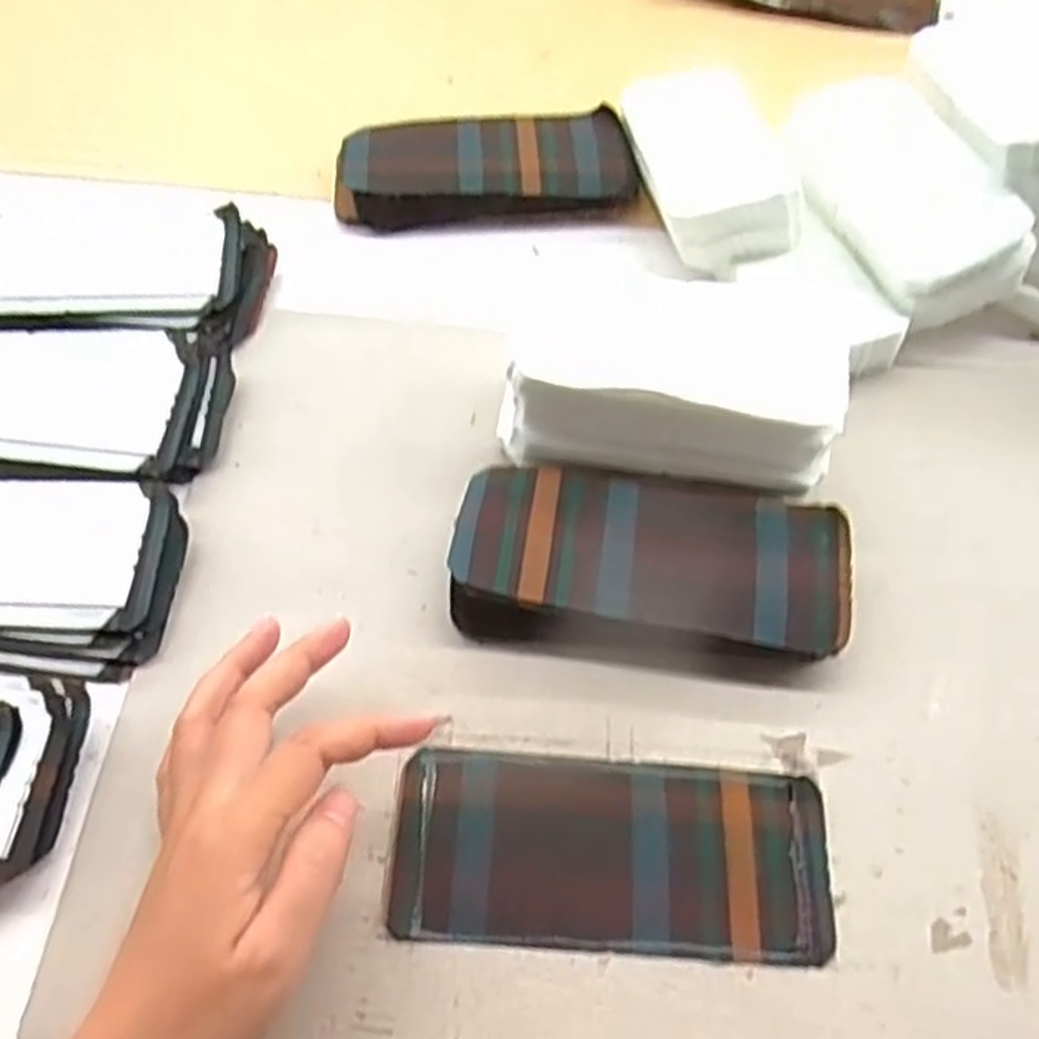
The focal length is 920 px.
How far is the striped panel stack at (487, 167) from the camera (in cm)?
56.0
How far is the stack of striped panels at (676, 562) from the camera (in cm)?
40.7
